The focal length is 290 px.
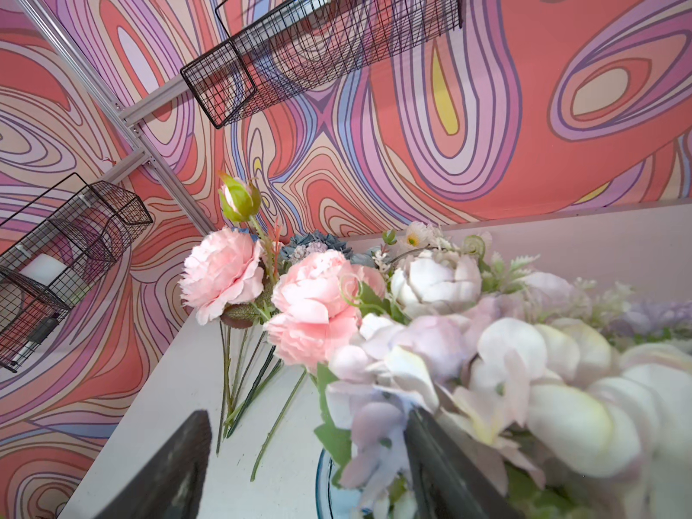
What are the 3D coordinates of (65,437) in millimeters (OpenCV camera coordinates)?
(-628, 373, 570)

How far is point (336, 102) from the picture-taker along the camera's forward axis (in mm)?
575

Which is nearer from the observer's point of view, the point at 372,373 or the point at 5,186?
the point at 372,373

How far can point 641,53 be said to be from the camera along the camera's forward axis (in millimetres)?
437

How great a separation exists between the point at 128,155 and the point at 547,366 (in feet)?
3.029

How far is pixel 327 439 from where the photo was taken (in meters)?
0.124

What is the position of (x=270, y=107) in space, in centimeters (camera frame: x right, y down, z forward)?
(-16.9, -31.2, 61.5)

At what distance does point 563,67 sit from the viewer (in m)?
0.464

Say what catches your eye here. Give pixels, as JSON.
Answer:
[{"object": "blue-to-purple glass vase", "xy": [325, 485]}]

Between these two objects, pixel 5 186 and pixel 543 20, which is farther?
pixel 5 186

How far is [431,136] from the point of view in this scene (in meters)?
0.573

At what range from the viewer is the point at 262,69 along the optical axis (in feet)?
1.812

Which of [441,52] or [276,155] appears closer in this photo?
[441,52]

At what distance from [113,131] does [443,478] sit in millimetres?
959

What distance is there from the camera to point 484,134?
0.548 meters

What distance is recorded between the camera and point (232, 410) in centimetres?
52.8

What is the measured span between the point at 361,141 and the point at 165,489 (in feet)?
2.047

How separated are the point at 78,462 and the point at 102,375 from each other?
178mm
